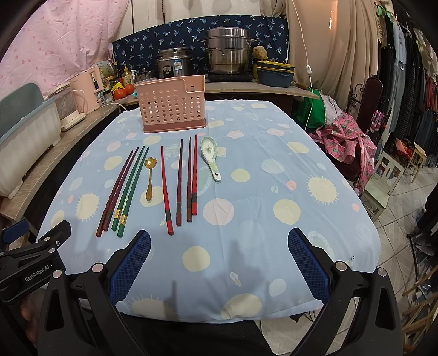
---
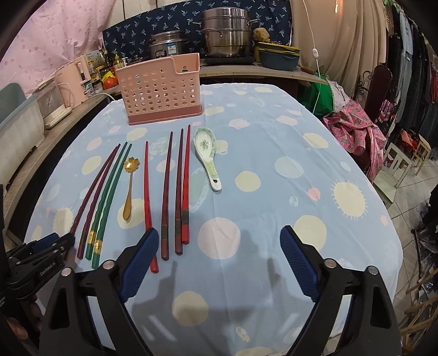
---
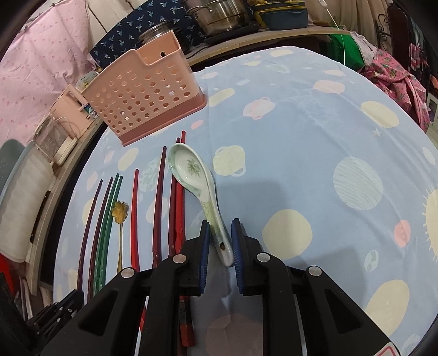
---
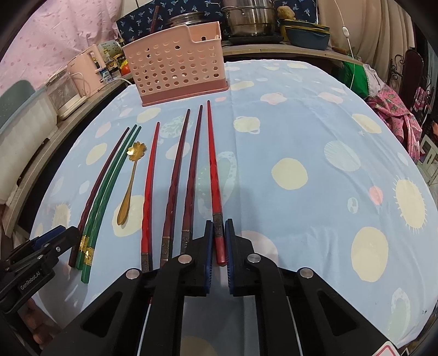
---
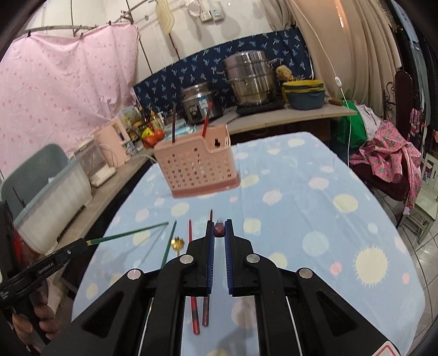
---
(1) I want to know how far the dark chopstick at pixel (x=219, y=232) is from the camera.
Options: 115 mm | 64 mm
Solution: 115 mm
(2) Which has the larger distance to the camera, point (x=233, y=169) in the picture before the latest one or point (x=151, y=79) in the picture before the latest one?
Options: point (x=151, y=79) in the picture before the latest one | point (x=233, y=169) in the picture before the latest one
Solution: point (x=151, y=79) in the picture before the latest one
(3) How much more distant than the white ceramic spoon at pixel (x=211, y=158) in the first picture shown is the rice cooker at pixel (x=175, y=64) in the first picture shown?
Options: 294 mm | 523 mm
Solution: 523 mm
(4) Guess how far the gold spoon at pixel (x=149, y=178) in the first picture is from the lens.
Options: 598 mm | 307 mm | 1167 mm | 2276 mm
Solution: 307 mm
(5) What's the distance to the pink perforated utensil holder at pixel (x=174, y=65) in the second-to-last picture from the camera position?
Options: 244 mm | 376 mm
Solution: 244 mm
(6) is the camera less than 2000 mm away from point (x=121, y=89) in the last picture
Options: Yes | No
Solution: Yes
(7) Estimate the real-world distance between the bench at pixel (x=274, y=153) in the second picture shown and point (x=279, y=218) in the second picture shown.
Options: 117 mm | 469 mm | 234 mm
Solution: 117 mm
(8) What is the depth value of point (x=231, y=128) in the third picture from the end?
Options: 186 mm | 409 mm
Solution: 186 mm
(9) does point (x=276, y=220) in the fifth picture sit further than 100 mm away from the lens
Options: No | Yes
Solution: Yes
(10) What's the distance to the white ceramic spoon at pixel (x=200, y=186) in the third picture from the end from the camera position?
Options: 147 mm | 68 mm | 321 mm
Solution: 147 mm
